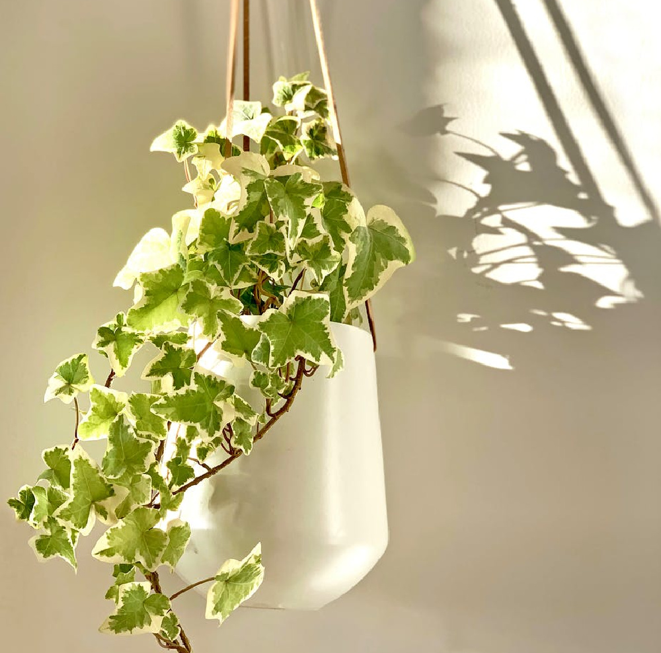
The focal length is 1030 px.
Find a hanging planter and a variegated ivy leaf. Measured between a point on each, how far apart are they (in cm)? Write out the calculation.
Hanging planter: at (301, 490), depth ≈ 58.3 cm
Variegated ivy leaf: at (376, 254), depth ≈ 60.9 cm
Difference in the image plane ≈ 14.2 cm
Depth difference = 60.9 − 58.3 = 2.6 cm
Straight-line distance = √(difference in the image plane² + depth difference²) = √(14.2² + 2.6²) = 14.4 cm
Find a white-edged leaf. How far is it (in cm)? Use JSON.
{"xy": [234, 585], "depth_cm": 55.4}
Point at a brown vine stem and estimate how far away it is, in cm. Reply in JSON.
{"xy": [258, 433], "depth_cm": 57.6}
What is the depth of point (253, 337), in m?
0.563
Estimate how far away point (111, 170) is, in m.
0.728
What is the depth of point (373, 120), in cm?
75.3
